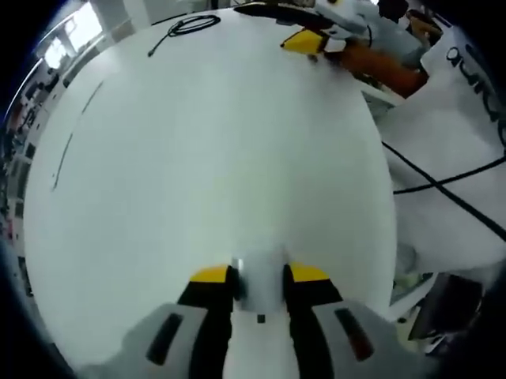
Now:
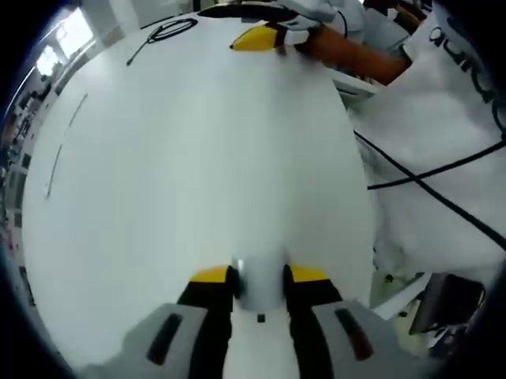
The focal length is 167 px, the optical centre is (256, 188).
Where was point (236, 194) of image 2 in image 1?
[280, 194]
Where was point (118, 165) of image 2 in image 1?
[142, 157]
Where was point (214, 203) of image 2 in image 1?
[258, 202]
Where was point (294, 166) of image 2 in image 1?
[333, 170]
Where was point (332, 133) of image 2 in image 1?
[362, 141]
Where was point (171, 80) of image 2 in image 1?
[200, 74]
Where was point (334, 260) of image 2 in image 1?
[364, 259]
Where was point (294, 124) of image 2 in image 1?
[330, 129]
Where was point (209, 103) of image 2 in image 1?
[246, 101]
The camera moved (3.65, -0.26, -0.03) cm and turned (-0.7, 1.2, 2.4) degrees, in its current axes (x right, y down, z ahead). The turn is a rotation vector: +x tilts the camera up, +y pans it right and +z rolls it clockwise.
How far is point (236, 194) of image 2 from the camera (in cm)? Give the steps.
Same point in image 1: (280, 194)
Lens distortion: small
Corrected for the turn = (280, 194) rotated by (0.7, -1.2, -2.4) degrees = (277, 191)
Disparity in x = 277 - 236 = 41 px
Pixels from centre = 277 - 256 = 21 px
Depth = (focal length × move right - pixels from centre × move ahead) / disparity = (167 × 3.65 - 21 × (-0.03)) / 41 = (609.55 - (-0.63)) / 41 = 610.18 / 41 = 14.9 cm
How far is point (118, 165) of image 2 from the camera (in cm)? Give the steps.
Same point in image 1: (142, 157)
Lens distortion: too large to triangulate
Depth ≈ 15.3 cm
